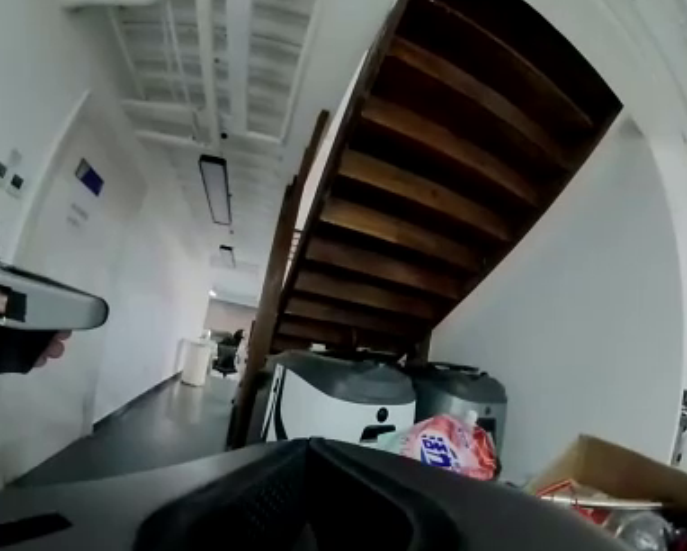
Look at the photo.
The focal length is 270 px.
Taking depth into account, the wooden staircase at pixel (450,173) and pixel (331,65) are 2.6 ft apart.
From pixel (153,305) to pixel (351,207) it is 8.4 ft.
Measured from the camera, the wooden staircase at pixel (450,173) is 4.6 ft away.
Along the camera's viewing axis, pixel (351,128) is 3.8 ft out.
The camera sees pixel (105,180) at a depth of 4.4 ft.
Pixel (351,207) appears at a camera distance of 5.0 ft.
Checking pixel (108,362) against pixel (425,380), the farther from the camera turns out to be pixel (108,362).
